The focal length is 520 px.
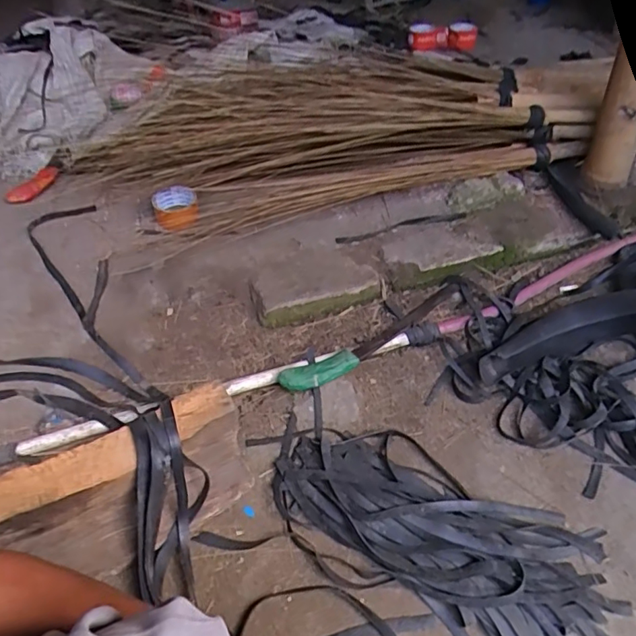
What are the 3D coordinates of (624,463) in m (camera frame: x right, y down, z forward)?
(0.415, 0.197, 0.706)

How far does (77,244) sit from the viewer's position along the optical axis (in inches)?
36.16

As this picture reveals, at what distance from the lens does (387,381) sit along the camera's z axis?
0.797 meters

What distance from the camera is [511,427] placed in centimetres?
74.3

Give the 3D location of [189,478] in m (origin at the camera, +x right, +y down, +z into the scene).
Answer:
(-0.167, 0.208, 0.679)

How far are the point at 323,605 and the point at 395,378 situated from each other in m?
0.329

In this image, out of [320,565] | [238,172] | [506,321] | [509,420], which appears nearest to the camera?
[320,565]

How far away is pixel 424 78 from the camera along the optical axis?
103.5 cm

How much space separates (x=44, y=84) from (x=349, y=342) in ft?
2.607

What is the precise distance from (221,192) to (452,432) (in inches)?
22.58

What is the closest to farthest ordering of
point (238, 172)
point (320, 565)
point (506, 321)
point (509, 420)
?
point (320, 565) < point (509, 420) < point (506, 321) < point (238, 172)

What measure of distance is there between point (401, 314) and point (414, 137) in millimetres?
357

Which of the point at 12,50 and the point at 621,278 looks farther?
the point at 12,50

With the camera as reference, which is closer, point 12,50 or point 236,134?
point 236,134

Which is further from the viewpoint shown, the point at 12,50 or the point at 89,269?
the point at 12,50

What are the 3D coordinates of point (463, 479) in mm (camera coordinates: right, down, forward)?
(193, 213, 689)

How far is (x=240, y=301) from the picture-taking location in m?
0.865

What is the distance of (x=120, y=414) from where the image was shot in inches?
28.29

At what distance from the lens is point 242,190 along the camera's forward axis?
3.136ft

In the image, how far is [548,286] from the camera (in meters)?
0.915

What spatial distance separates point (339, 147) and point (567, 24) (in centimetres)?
116.7

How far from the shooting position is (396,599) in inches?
23.64

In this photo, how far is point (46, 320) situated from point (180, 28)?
2.161ft
